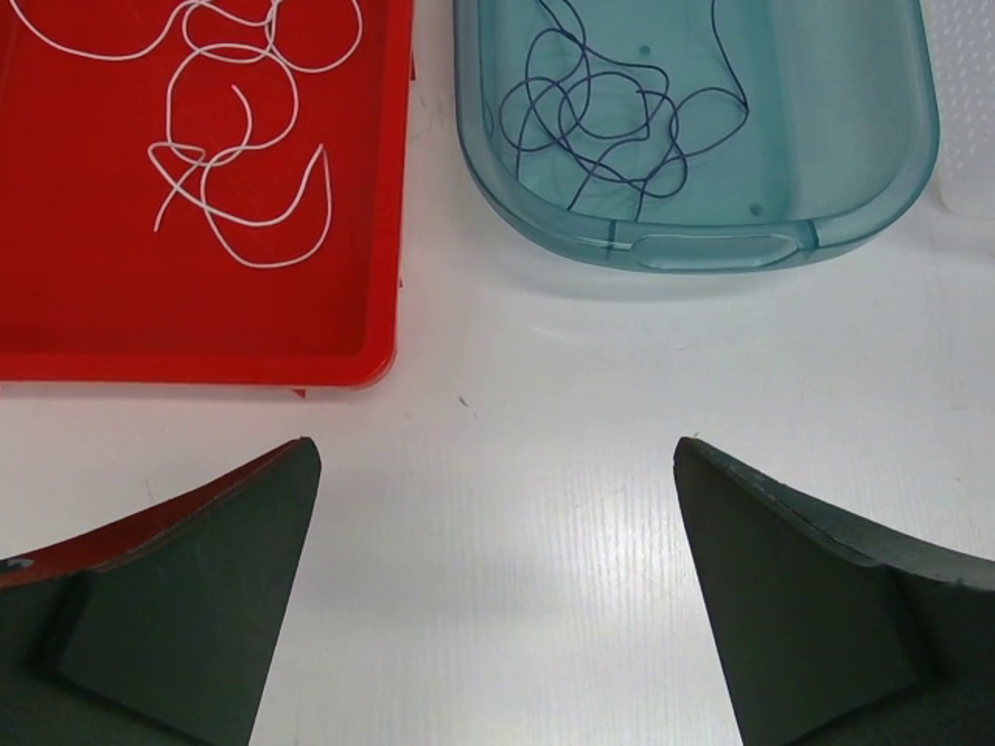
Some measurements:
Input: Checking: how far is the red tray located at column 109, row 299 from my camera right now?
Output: 14.2 inches
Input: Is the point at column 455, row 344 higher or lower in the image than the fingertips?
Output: higher
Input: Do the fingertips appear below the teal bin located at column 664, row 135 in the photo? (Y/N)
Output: Y
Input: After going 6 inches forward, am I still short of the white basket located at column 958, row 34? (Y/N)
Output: Y
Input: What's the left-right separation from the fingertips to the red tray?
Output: left 9.2 inches
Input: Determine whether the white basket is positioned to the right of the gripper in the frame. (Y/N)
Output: Y
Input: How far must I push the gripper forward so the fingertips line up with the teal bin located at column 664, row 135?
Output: 11.7 inches
